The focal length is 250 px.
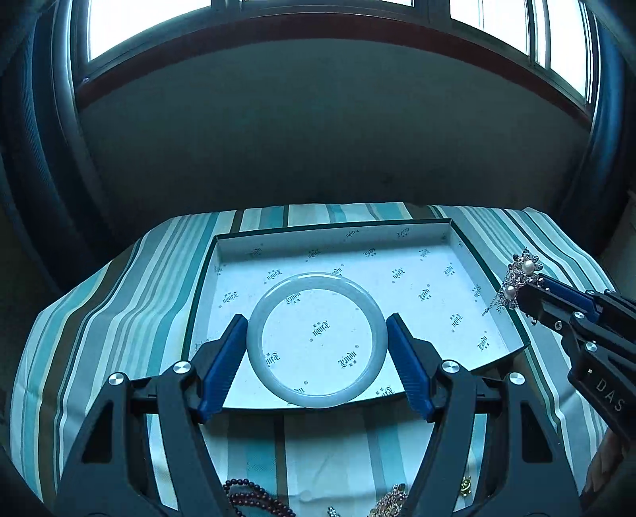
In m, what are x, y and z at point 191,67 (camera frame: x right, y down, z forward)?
(-0.290, -0.438, 0.375)

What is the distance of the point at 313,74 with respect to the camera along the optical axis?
1.430 ft

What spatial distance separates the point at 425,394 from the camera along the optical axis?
0.210ft

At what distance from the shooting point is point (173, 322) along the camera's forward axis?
0.234m

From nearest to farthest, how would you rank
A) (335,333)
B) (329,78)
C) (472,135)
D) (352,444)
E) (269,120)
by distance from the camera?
(352,444) < (335,333) < (329,78) < (269,120) < (472,135)

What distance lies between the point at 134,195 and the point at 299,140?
1.736ft

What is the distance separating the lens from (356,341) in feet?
0.718

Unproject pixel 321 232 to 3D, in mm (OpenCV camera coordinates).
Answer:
(5, -31, 301)

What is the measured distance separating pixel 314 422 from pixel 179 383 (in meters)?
0.146

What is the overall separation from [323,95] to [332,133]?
0.101 m

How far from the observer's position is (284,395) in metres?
0.100

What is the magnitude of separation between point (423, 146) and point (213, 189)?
592mm

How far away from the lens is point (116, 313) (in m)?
0.243

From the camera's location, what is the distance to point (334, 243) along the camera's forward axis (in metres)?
0.310

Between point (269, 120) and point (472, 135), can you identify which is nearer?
point (269, 120)

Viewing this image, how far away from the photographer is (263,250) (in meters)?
0.305

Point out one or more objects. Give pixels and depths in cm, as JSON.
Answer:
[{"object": "shallow white printed box", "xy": [318, 239], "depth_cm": 30.5}]

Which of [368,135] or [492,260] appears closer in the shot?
[492,260]
